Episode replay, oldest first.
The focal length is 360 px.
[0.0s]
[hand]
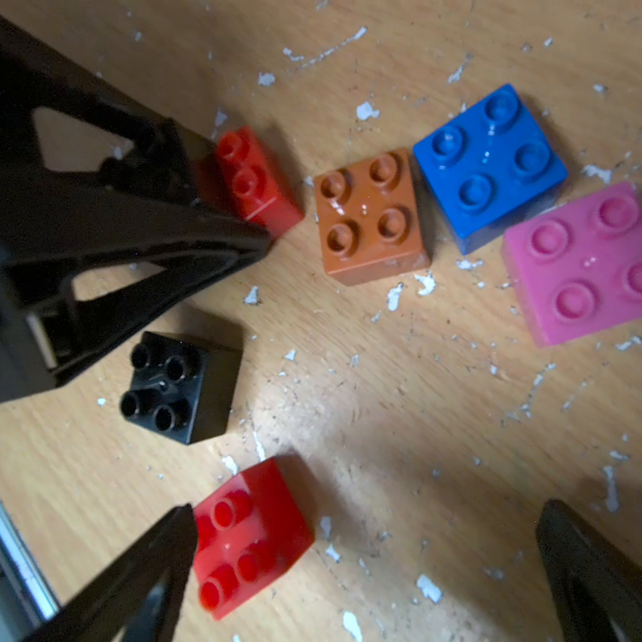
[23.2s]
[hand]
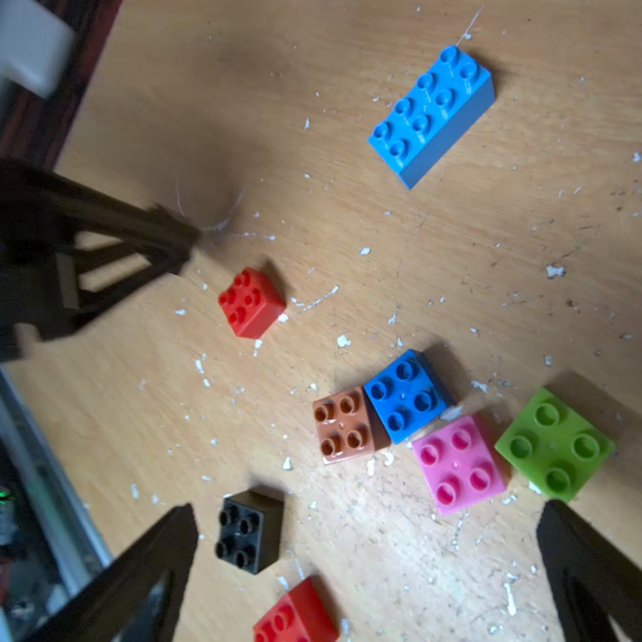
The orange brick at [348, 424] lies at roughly 18.6 centimetres from the camera.
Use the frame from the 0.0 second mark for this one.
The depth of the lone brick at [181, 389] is 12.5 centimetres.
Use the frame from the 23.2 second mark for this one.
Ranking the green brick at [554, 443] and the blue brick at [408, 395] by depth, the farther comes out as the blue brick.
